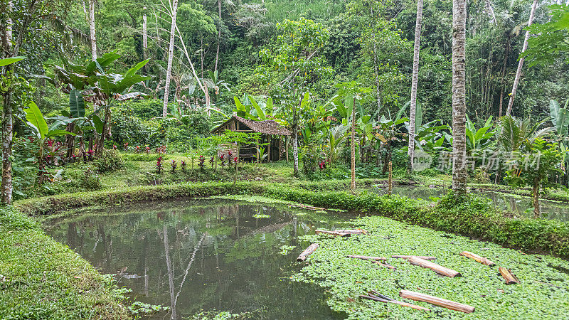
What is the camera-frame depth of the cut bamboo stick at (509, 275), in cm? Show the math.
Opposite edges: (499, 266), (516, 283)
Real size across the view ~ 25.6 cm
Size in pixels = sqrt((516 - 499)**2 + (283 - 266)**2) = 24 px
Focal length ~ 300 px
Depth = focal length * real size / size in pixels = 300 * 25.6 / 24 = 320.0 cm
